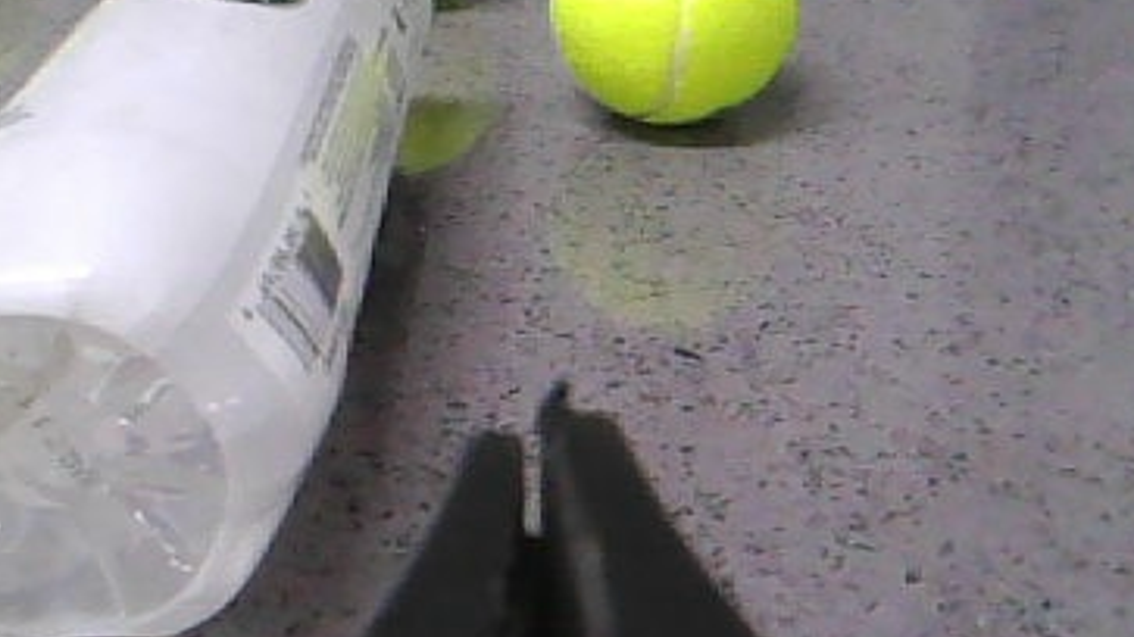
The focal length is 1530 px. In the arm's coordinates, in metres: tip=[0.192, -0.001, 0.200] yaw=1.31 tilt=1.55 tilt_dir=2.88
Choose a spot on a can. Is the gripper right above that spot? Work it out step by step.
Can: pixel (167, 248)
Where the gripper would land: below the picture
Error right in the picture: about -0.054 m
Error up in the picture: about 0.099 m
Picture right, in the arm's axes = (cos(yaw), sin(yaw)) = (cos(1.31), sin(1.31)) = (0.258, 0.966)
Picture up, in the arm's axes = (-sin(yaw), cos(yaw)) = (-0.966, 0.258)
Move = error right * picture right + error up * picture up = -0.054 * (0.258, 0.966) + 0.099 * (-0.966, 0.258) = (-0.110, -0.027) m
Goal = tip + move = (0.192, -0.001) + (-0.110, -0.027) = (0.082, -0.028) m
Distance to move = sqrt((-0.110)^2 + (-0.027)^2) = 0.113 m
Lined up (within 0.02 m)? 0.113 >= 0.02, so no
